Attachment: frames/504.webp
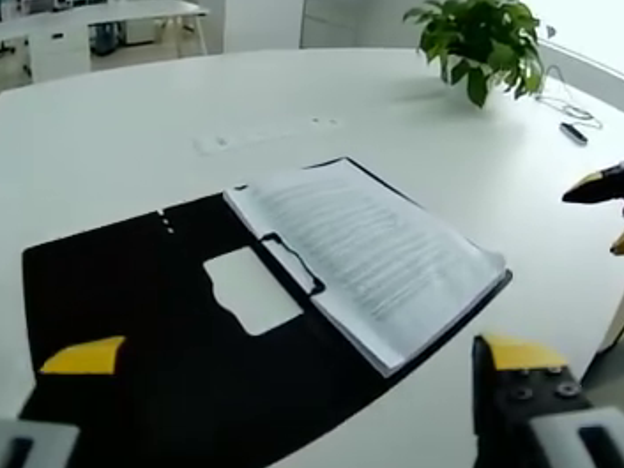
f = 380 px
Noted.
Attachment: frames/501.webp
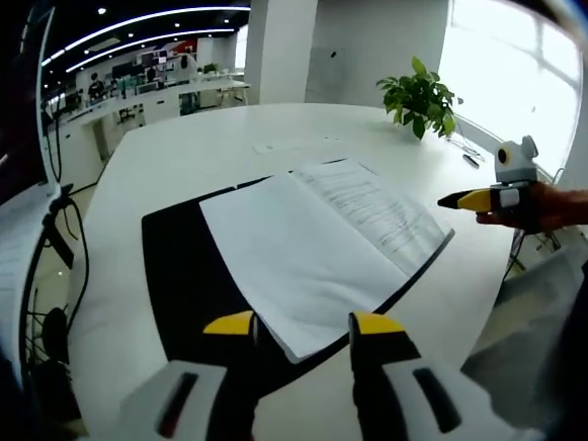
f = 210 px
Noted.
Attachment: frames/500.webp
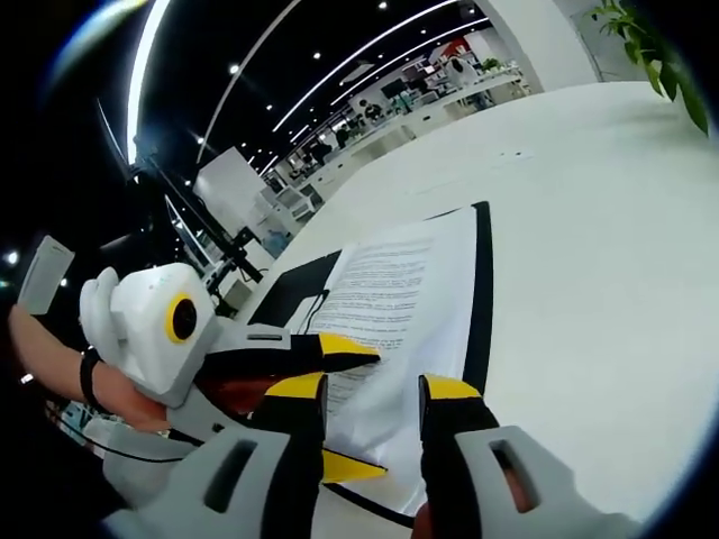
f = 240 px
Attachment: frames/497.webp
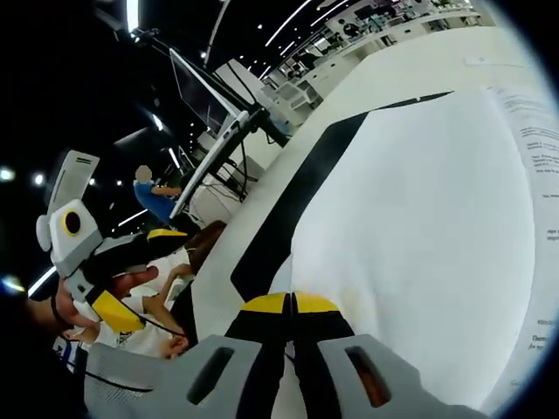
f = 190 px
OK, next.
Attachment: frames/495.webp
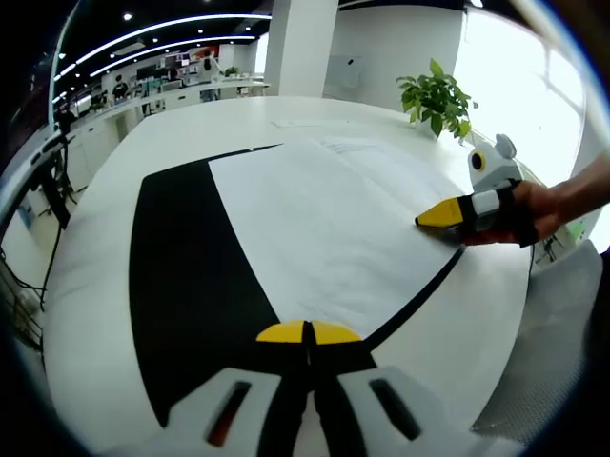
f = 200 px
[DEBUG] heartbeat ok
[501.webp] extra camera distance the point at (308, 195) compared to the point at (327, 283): 12.5 cm
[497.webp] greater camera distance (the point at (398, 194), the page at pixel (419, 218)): the point at (398, 194)
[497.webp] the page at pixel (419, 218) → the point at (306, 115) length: 335.2 cm
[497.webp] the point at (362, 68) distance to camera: 48.2 cm
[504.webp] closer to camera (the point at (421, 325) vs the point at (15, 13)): the point at (421, 325)
